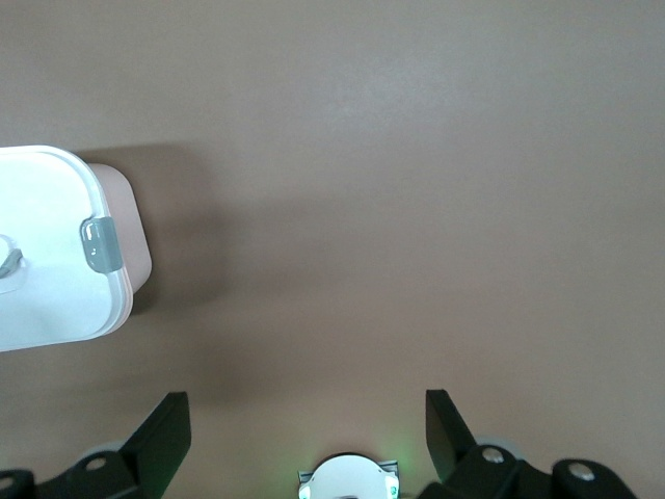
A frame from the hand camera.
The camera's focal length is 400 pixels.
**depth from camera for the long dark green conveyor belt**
Long dark green conveyor belt not found.

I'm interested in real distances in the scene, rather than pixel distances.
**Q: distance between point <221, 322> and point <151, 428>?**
~55.6 cm.

